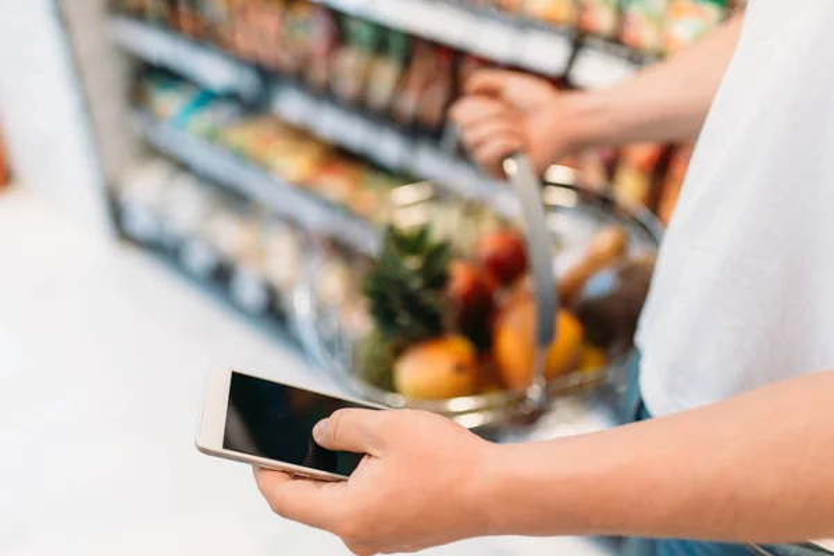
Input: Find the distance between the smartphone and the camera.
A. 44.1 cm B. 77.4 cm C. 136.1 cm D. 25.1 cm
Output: B. 77.4 cm
